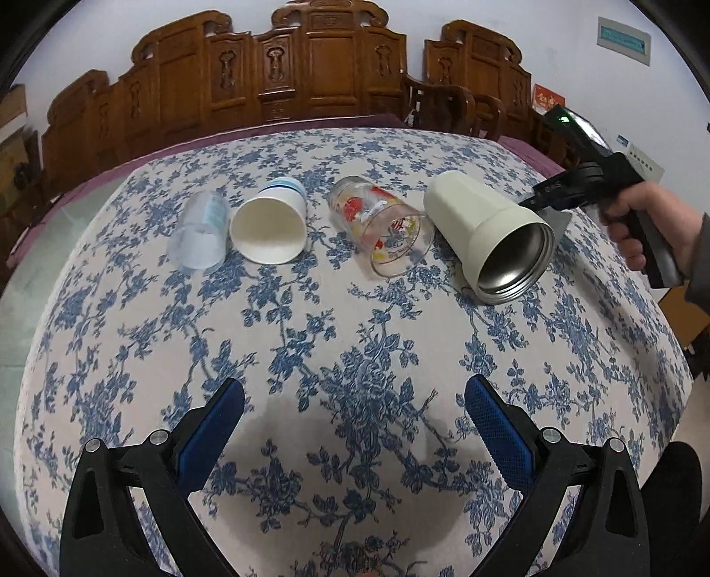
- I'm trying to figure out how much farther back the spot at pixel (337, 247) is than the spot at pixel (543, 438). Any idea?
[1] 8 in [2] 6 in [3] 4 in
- [1]
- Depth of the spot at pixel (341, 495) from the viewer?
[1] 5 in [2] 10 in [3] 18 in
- [1]
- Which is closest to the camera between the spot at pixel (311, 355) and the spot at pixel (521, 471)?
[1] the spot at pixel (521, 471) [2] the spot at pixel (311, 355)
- [1]
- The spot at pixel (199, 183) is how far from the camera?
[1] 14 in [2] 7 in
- [1]
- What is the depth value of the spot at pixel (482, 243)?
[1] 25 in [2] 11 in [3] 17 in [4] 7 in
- [4]
